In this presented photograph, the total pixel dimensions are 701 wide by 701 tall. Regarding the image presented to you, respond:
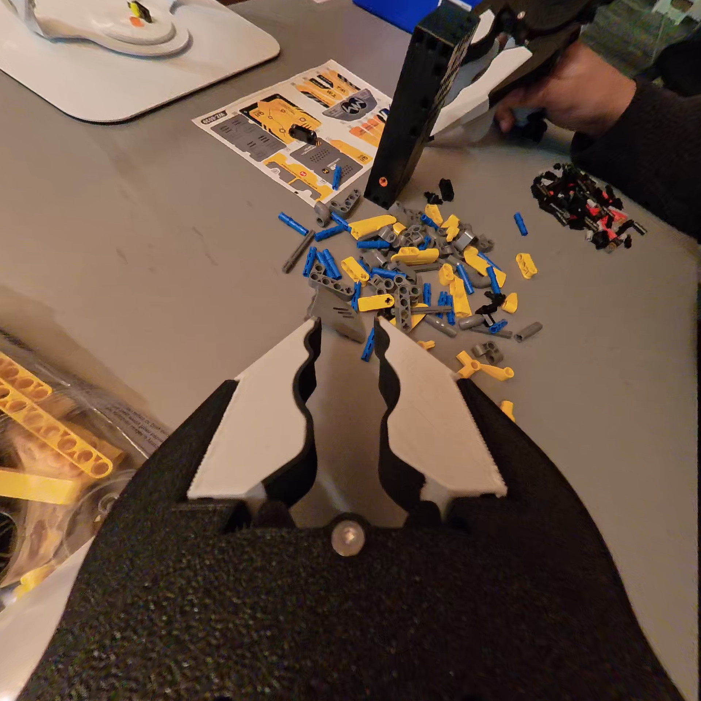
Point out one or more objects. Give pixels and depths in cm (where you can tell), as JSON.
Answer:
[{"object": "blue pin", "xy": [368, 345]}, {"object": "grey table", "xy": [152, 235], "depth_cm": 18.9}]

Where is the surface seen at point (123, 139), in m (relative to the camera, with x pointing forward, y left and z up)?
(0.216, 0.166, 0.155)

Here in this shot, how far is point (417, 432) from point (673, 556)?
22.5cm

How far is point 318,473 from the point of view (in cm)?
15.3

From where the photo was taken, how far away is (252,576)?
0.047 m

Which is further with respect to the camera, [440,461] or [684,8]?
[684,8]

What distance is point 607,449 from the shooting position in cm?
19.7

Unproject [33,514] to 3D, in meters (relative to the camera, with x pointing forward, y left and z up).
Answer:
(0.106, 0.114, -0.059)

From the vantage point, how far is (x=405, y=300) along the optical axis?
0.621 ft

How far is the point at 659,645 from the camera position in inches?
6.06

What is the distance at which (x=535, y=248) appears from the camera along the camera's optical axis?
10.55 inches

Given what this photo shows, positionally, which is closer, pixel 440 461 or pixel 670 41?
pixel 440 461

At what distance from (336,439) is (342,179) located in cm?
21.3

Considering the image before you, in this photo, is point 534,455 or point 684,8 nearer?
point 534,455

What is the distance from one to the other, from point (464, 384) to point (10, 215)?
0.265m

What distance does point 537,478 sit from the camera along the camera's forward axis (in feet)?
0.217

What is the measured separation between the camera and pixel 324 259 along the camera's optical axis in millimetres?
205

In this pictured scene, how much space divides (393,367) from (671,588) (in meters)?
0.223
